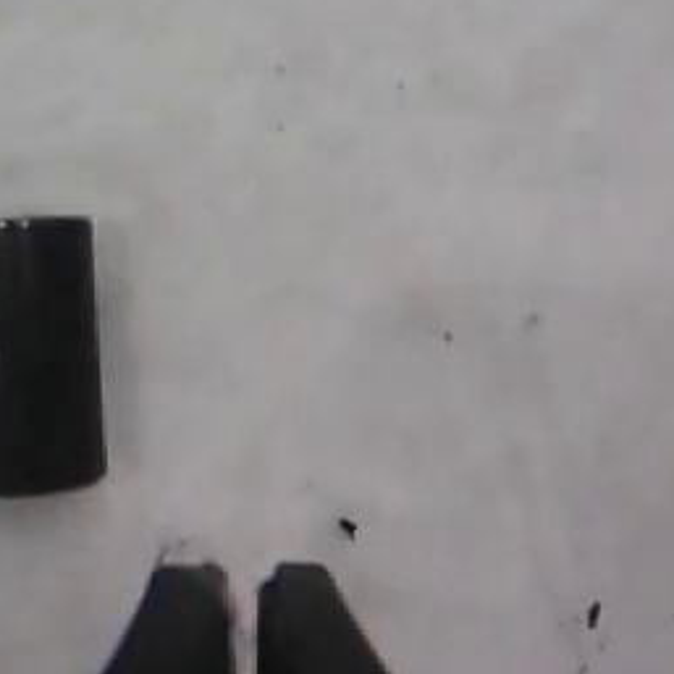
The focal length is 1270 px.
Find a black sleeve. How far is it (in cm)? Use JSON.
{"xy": [24, 355], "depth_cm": 15.7}
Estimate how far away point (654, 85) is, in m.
0.181
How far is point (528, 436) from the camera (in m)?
0.180
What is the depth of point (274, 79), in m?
0.173
